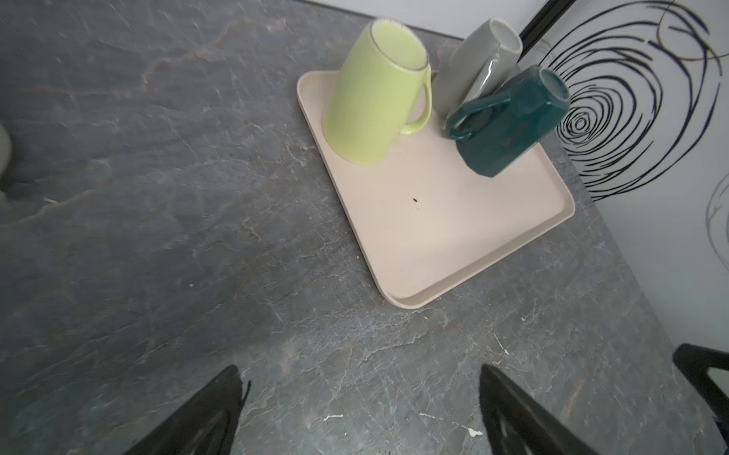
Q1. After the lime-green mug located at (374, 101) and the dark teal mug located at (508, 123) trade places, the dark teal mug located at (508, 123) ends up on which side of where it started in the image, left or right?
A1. left

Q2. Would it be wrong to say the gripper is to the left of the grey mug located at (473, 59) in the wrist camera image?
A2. no

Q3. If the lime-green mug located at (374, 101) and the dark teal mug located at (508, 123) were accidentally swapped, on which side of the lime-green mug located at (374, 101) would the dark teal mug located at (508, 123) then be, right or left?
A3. left

